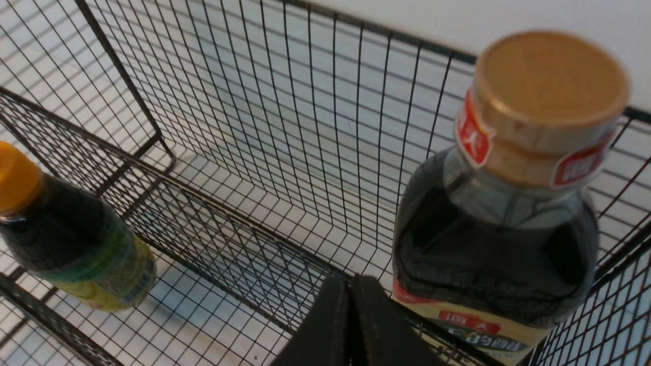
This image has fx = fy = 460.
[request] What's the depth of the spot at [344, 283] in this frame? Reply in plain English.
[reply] Approximately 0.110 metres.
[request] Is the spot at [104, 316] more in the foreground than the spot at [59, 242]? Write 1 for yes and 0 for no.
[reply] 0
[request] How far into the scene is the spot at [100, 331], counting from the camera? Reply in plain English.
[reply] 0.381 metres.
